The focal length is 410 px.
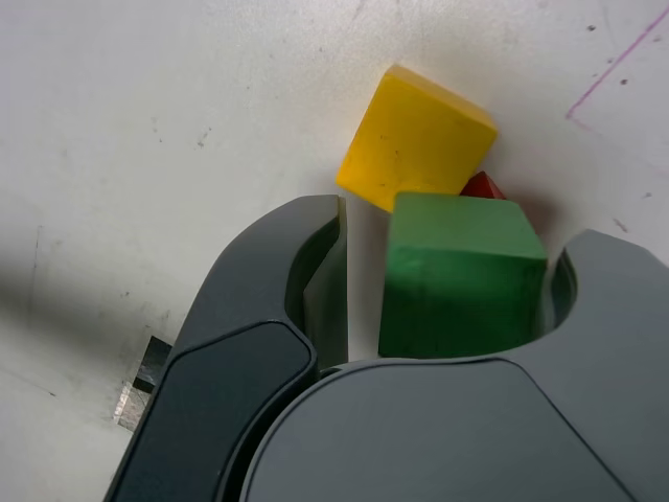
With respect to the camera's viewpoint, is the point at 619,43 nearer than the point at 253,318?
No

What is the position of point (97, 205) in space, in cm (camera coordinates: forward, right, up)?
(21.7, -12.5, 2.5)

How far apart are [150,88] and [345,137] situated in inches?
3.55

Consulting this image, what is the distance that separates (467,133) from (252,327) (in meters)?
0.10

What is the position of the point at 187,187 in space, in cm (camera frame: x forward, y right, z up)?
(20.1, -7.1, 3.1)

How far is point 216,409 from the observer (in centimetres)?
6.3

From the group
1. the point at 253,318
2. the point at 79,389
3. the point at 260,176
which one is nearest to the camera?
the point at 253,318

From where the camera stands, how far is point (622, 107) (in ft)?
0.48

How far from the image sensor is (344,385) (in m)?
0.06

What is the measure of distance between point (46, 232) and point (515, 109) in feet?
0.83

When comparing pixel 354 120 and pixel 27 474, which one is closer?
pixel 354 120

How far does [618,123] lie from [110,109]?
8.42 inches

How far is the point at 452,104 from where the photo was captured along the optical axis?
131mm

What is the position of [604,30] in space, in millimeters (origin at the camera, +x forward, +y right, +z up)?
(136, 92, 74)

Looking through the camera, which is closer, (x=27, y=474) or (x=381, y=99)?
(x=381, y=99)

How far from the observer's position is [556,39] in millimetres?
141

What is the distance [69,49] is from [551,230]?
22.4 centimetres

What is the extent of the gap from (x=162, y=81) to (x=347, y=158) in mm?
97

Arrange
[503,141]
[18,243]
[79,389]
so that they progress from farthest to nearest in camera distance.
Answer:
1. [79,389]
2. [18,243]
3. [503,141]

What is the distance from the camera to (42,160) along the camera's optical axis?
8.30 inches

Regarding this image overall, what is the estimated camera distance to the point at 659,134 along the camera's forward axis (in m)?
0.15

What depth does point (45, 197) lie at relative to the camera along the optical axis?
222 millimetres

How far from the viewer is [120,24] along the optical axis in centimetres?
16.9
